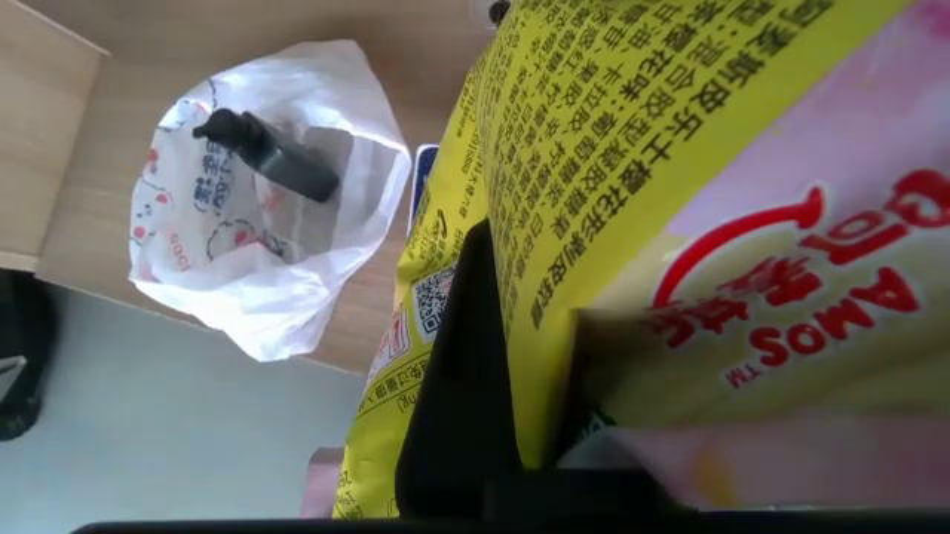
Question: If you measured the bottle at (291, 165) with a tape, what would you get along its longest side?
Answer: ~13.2 centimeters

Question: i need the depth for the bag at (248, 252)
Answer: ~49.1 centimeters

